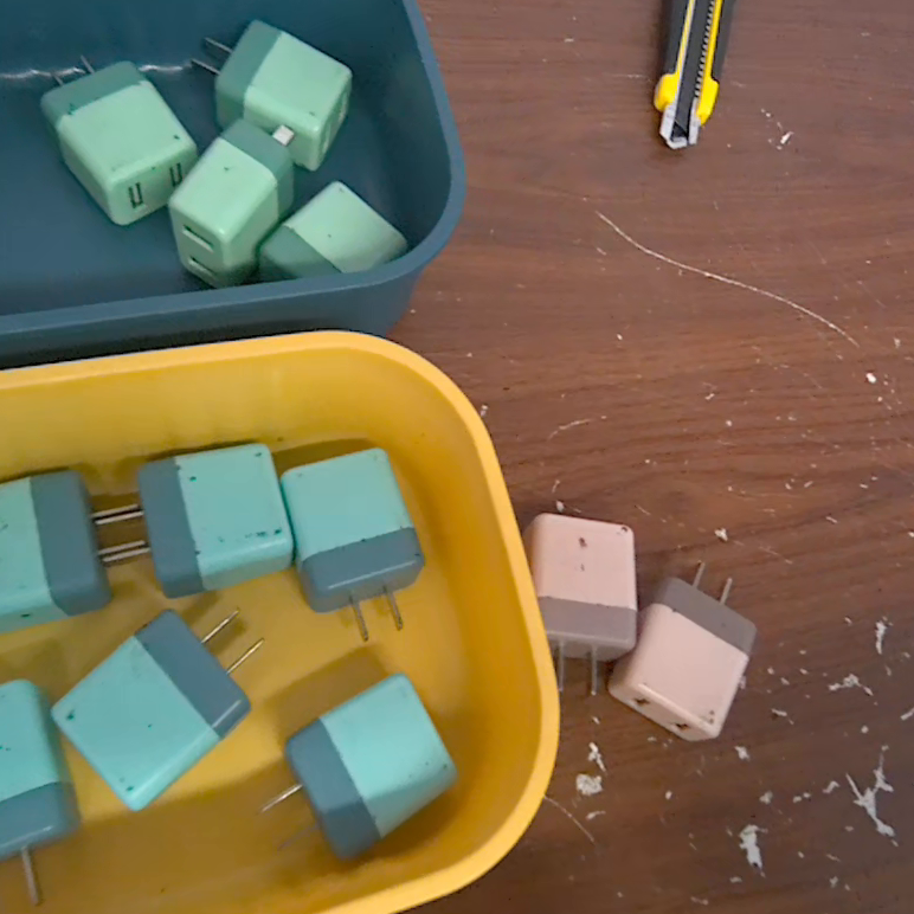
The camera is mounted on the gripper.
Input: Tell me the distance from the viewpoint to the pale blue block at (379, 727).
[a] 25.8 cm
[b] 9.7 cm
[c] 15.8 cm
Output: [a]
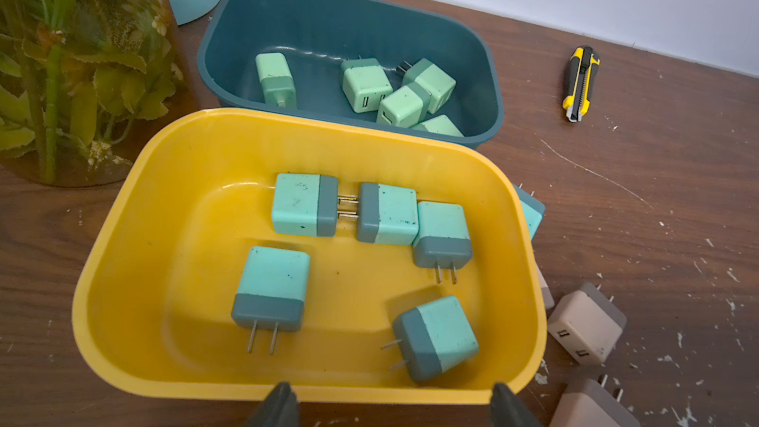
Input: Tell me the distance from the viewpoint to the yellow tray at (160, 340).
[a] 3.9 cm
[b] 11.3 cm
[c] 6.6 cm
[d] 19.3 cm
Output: [d]
